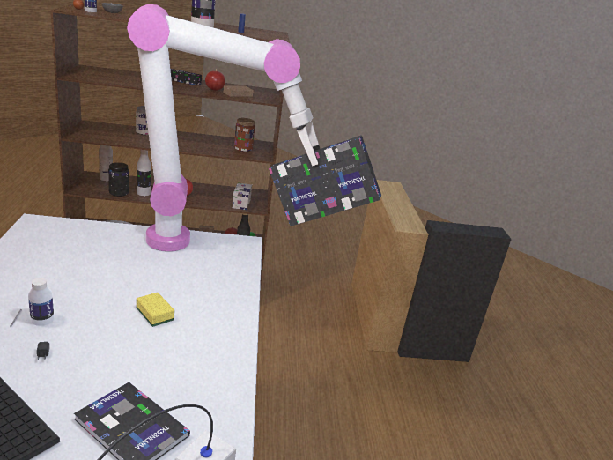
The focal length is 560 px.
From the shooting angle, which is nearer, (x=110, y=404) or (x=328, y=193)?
(x=110, y=404)

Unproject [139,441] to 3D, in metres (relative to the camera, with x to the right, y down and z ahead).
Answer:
(-0.294, 0.373, 0.976)

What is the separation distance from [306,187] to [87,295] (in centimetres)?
66.1

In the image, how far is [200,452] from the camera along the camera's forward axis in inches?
37.03

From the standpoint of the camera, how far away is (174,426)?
101.9 centimetres

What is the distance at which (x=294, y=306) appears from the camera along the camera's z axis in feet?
9.048

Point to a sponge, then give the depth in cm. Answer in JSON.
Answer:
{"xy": [155, 308], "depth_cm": 130.5}

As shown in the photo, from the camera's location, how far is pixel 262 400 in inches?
84.57

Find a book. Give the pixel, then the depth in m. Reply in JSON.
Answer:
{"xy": [124, 416], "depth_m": 1.023}

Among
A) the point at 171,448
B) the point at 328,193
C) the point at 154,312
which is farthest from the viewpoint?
the point at 328,193

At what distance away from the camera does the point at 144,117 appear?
2.423 meters

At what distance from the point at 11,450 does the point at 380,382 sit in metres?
1.655

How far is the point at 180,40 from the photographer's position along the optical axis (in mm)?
1390

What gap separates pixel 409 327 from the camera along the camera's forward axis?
243.7 cm

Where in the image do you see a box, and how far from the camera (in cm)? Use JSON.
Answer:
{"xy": [326, 181], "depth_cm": 160.2}

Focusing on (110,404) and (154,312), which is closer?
(110,404)

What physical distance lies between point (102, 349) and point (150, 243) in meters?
0.465

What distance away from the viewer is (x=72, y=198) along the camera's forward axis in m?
2.508

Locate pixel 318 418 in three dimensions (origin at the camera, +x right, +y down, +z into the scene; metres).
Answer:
(0.045, 0.714, 2.106)

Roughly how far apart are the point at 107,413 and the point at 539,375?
2.100m
